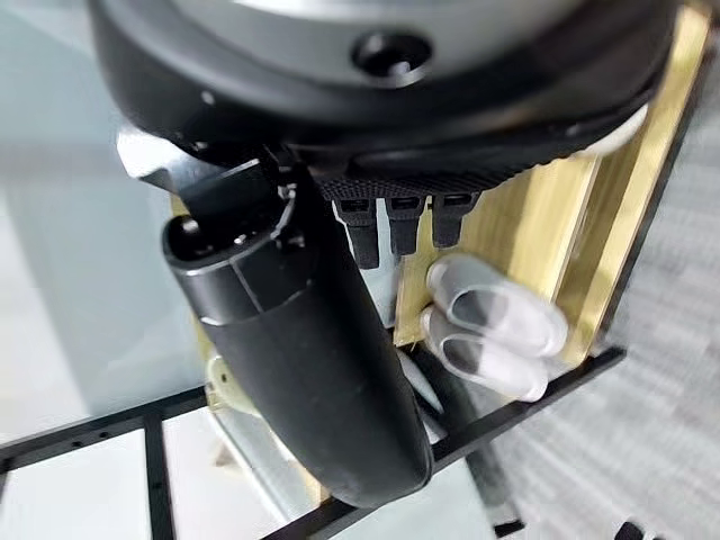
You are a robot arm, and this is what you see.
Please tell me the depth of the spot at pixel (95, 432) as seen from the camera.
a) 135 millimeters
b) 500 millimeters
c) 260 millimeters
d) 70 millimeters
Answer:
b) 500 millimeters
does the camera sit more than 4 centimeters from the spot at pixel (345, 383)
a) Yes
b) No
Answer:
a) Yes
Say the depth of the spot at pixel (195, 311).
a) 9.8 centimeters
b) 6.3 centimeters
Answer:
b) 6.3 centimeters
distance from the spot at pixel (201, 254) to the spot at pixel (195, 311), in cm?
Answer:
1.1 centimeters.
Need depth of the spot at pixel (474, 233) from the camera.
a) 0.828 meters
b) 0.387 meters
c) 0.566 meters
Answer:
c) 0.566 meters
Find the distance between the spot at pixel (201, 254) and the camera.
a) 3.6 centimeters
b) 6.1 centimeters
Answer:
b) 6.1 centimeters
